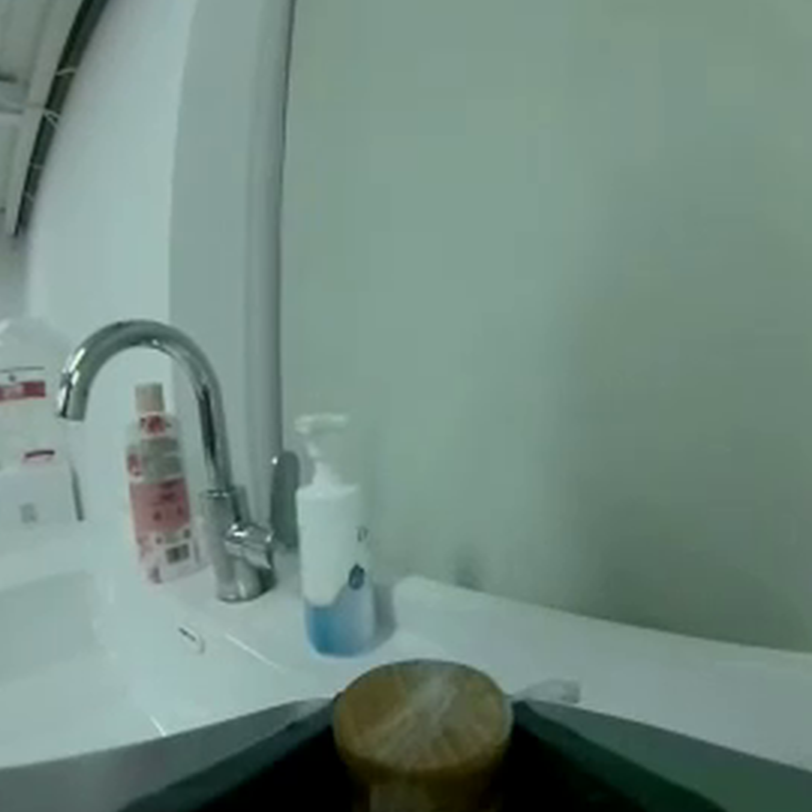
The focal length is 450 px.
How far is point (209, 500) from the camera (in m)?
0.394
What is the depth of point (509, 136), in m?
0.418
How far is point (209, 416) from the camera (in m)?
0.379
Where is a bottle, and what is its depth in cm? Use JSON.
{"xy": [335, 545], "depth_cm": 28.3}
